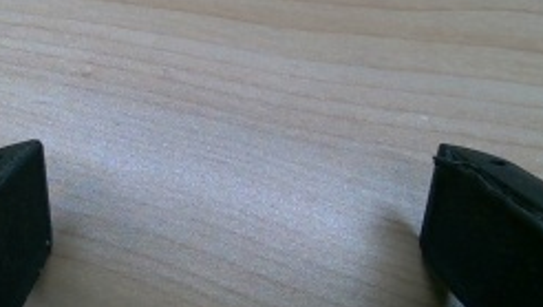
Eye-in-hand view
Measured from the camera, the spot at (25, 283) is 7.6 centimeters away.
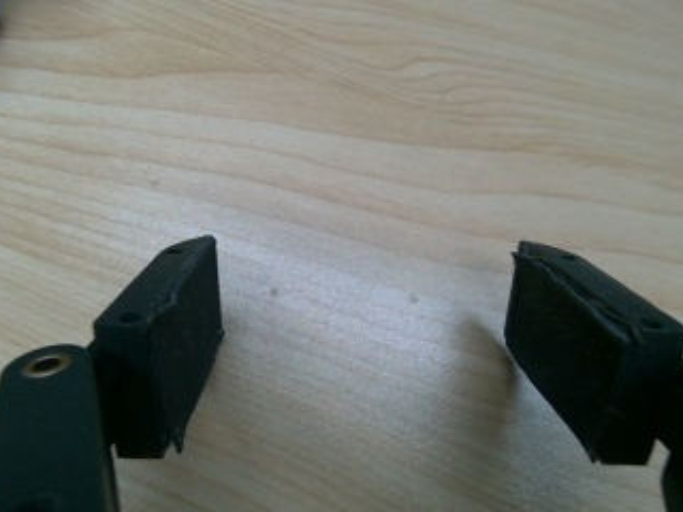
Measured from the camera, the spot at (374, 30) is 16.1 centimeters away.
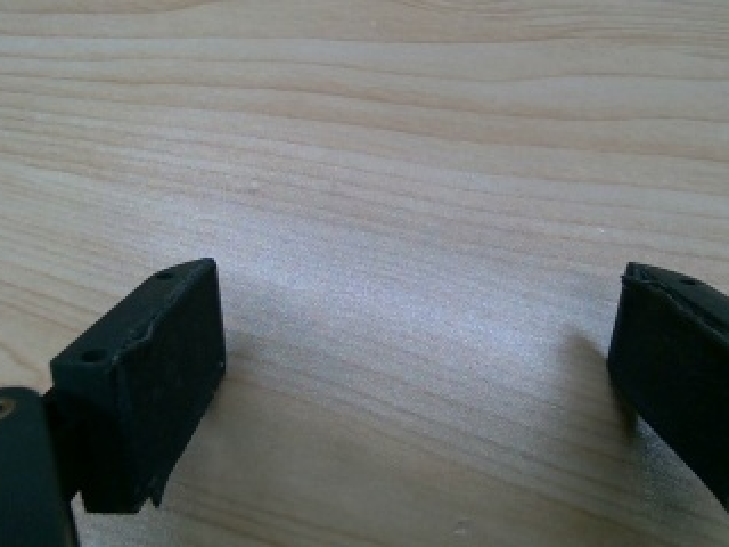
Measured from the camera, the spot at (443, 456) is 9.4 centimeters away.
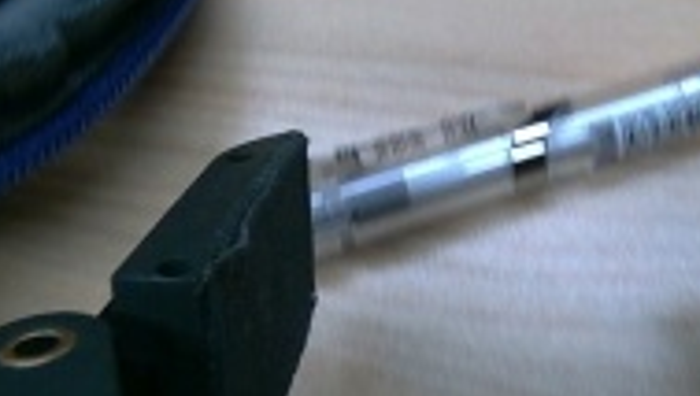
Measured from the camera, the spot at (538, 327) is 11.6 centimeters away.
